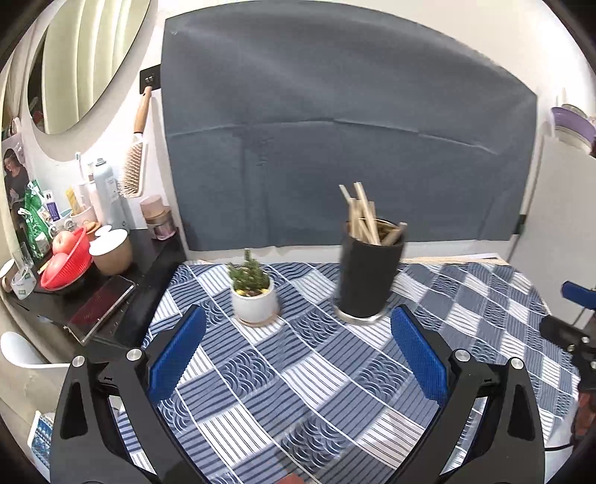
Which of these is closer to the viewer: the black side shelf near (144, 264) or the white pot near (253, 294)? The white pot
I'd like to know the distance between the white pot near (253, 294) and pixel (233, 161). About 293 mm
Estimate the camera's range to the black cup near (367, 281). About 344 mm
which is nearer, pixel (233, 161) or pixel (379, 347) Pixel (379, 347)
